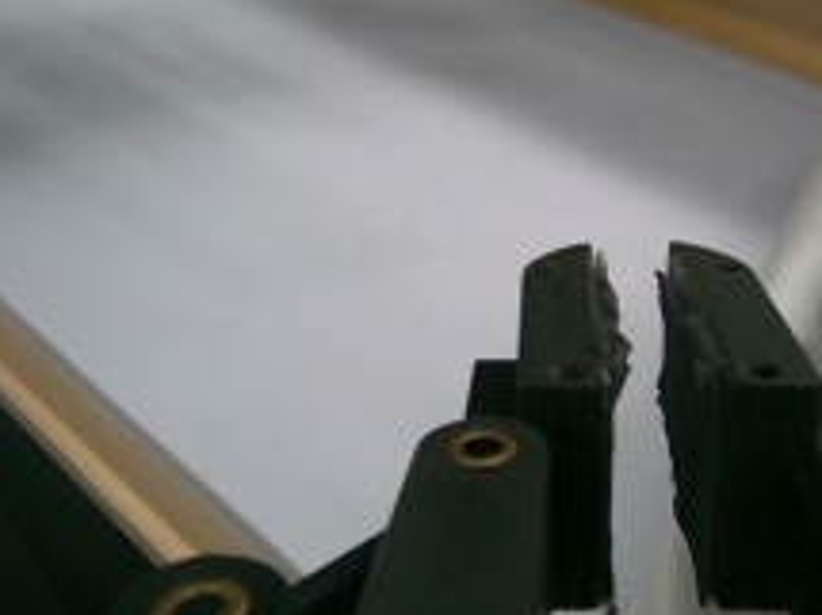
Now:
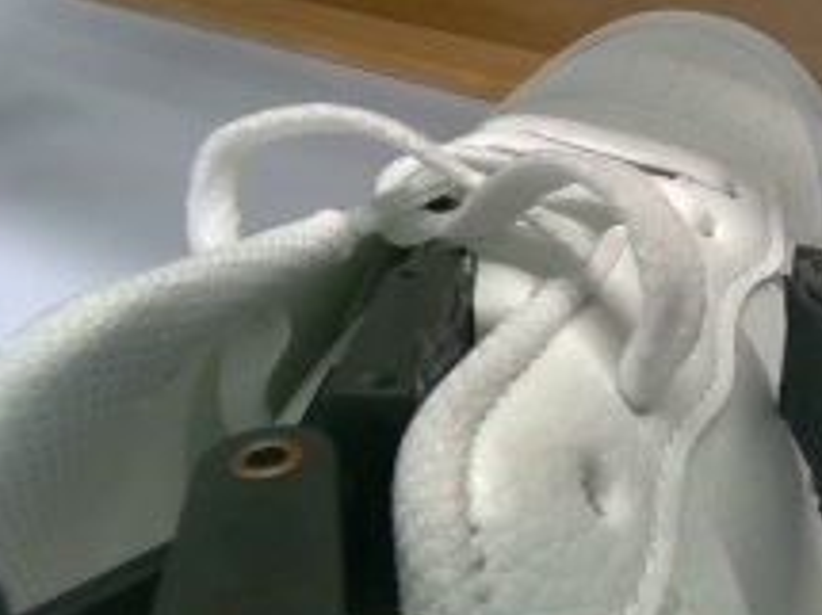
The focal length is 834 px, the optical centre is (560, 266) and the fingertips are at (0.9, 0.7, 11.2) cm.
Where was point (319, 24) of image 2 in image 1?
[681, 10]
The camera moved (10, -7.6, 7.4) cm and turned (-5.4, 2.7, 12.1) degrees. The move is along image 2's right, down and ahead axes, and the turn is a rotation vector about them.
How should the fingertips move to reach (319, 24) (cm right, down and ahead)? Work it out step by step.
In image 1: (681, 10)
Lens distortion: small
With the camera's turn undone = (681, 10) rotated by (5.4, -2.7, -12.1) degrees = (579, -93)
Disparity in x = 579 - 319 = 260 px
Pixels from centre = 579 - 560 = 19 px
Depth = (focal length · move right - pixels from centre · move ahead) / disparity = (834 · 10 - 19 · 7.4) / 260 = (8340 - 140.6) / 260 = 8199.4 / 260 = 31.5 cm
Right of the camera = (x - centre x) · depth / focal length = (319 - 560) · 31.5 / 834 = -9.1 cm
Down from the camera = (y - centre y) · depth / focal length = (24 - 266) · 31.5 / 834 = -9.1 cm
Offset = (right, down, depth) - fingertips = (-9.1, -9.1, 31.5) - (0.9, 0.7, 11.2) = (-10.0, -9.8, 20.3) cm
Between the fingers? no
